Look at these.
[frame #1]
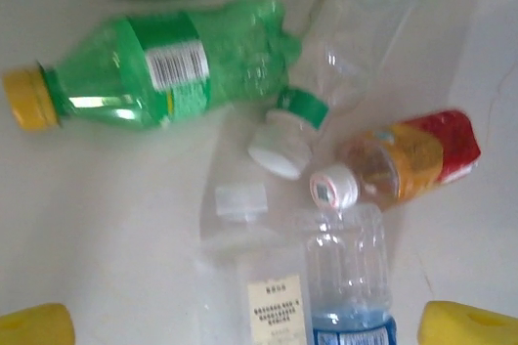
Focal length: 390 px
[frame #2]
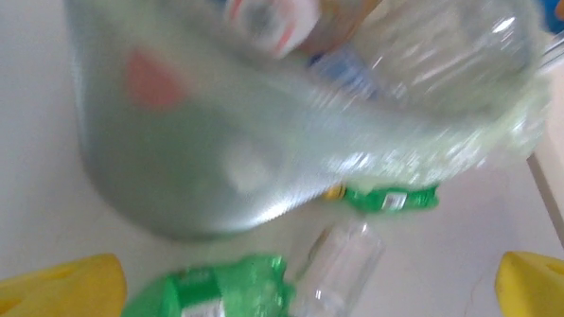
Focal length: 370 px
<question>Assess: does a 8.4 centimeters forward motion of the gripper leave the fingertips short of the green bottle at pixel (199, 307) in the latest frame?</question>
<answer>yep</answer>
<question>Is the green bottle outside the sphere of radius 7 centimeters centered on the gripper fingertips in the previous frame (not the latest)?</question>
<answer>yep</answer>
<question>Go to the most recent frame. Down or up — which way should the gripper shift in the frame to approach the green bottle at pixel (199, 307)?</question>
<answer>down</answer>
